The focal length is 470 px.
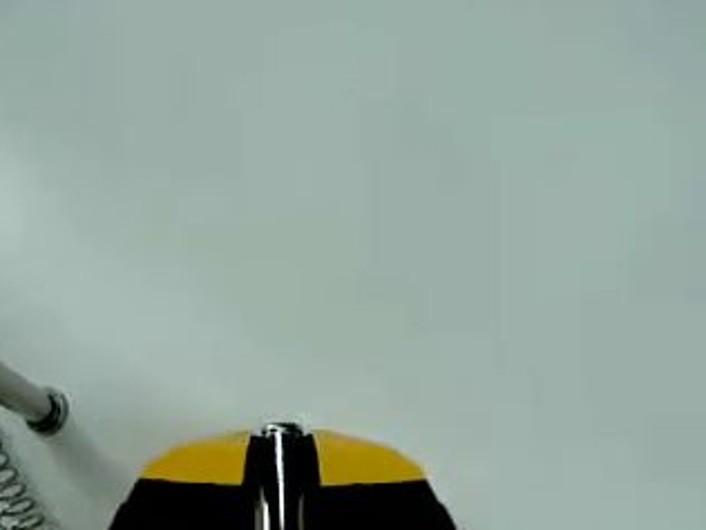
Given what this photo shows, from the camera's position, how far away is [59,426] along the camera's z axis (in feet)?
0.412

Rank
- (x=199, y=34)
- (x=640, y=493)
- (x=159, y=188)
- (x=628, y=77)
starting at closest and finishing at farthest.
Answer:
(x=640, y=493), (x=159, y=188), (x=628, y=77), (x=199, y=34)

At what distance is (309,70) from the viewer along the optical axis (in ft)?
0.722

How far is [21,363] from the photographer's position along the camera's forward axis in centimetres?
13.7

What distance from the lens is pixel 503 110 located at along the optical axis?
20.2 cm

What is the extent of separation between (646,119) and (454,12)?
13.1 cm

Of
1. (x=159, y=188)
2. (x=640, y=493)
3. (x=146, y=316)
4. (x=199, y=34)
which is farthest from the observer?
(x=199, y=34)

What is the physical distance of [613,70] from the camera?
0.730ft

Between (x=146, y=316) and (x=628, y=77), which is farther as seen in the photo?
(x=628, y=77)

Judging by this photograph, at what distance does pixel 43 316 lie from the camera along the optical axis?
14.7cm

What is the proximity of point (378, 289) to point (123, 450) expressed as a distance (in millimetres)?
96

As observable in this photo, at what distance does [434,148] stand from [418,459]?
0.121 meters

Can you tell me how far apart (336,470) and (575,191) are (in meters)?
0.145

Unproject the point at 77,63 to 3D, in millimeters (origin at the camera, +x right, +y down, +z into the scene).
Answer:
(-172, -125, 241)

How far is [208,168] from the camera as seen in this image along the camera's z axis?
185mm

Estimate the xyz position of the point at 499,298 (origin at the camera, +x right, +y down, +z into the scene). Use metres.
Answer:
(0.049, 0.012, 0.152)

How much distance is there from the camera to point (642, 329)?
0.468 feet

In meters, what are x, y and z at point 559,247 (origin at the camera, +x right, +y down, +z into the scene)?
(0.076, -0.005, 0.162)

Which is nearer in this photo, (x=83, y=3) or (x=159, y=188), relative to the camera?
(x=159, y=188)

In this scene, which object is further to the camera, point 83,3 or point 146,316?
point 83,3

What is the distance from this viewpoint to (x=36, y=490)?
11.3 cm

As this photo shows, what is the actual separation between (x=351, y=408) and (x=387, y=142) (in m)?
0.109
